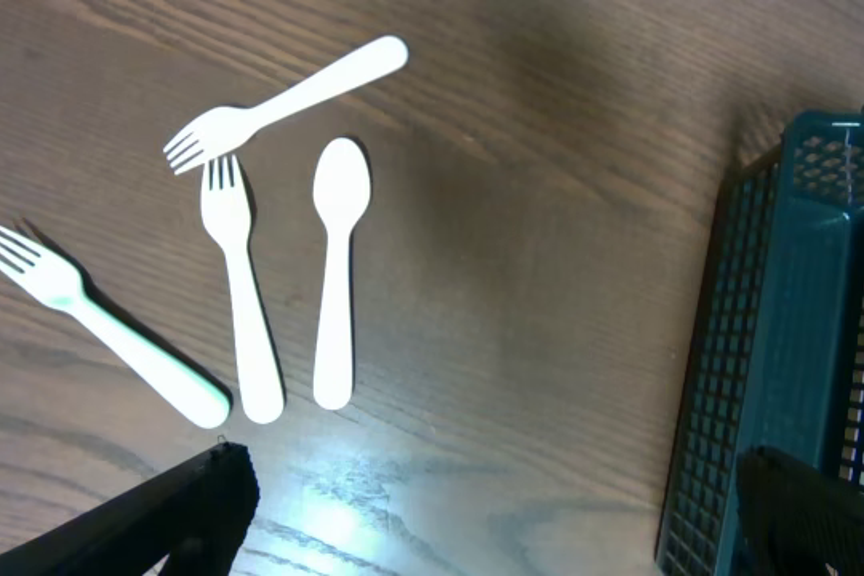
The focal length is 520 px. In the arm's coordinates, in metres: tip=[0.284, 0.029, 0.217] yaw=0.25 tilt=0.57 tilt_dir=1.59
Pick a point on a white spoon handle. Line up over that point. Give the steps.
White spoon handle: pixel (335, 354)
Where the gripper would land: (434, 380)
Offset right in the image ≈ -0.060 m
Offset up in the image ≈ 0.015 m
Image right, in the arm's axes = (cos(yaw), sin(yaw)) = (cos(0.25), sin(0.25)) = (0.969, 0.247)
Image up, in the arm's axes = (-sin(yaw), cos(yaw)) = (-0.247, 0.969)
Move = offset right × image right + offset up × image up = -0.060 × (0.969, 0.247) + 0.015 × (-0.247, 0.969) = (-0.062, 0.000) m
New position = tip + move = (0.284, 0.029) + (-0.062, 0.000) = (0.222, 0.029) m
Length of the move = √((-0.062)² + 0.000²) = 0.062 m
Lined up already (within 0.02 m)? 0.062 ≥ 0.02, so no
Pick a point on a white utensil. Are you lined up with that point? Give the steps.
White utensil: pixel (29, 263)
Where the gripper would land: (434, 380)
Offset right in the image ≈ -0.233 m
Offset up in the image ≈ 0.067 m
Image right, in the arm's axes = (cos(yaw), sin(yaw)) = (cos(0.25), sin(0.25)) = (0.969, 0.247)
Image up, in the arm's axes = (-sin(yaw), cos(yaw)) = (-0.247, 0.969)
Move = offset right × image right + offset up × image up = -0.233 × (0.969, 0.247) + 0.067 × (-0.247, 0.969) = (-0.242, 0.007) m
New position = tip + move = (0.284, 0.029) + (-0.242, 0.007) = (0.042, 0.036) m
Length of the move = √((-0.242)² + 0.007²) = 0.242 m
Lined up (within 0.02 m)? 0.242 ≥ 0.02, so no
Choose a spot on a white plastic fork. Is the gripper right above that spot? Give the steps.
White plastic fork: pixel (224, 197)
Where the gripper would land: (434, 380)
Offset right in the image ≈ -0.127 m
Offset up in the image ≈ 0.109 m
Image right, in the arm's axes = (cos(yaw), sin(yaw)) = (cos(0.25), sin(0.25)) = (0.969, 0.247)
Image up, in the arm's axes = (-sin(yaw), cos(yaw)) = (-0.247, 0.969)
Move = offset right × image right + offset up × image up = -0.127 × (0.969, 0.247) + 0.109 × (-0.247, 0.969) = (-0.150, 0.074) m
New position = tip + move = (0.284, 0.029) + (-0.150, 0.074) = (0.134, 0.103) m
Length of the move = √((-0.150)² + 0.074²) = 0.167 m
Lined up (within 0.02 m)? 0.167 ≥ 0.02, so no
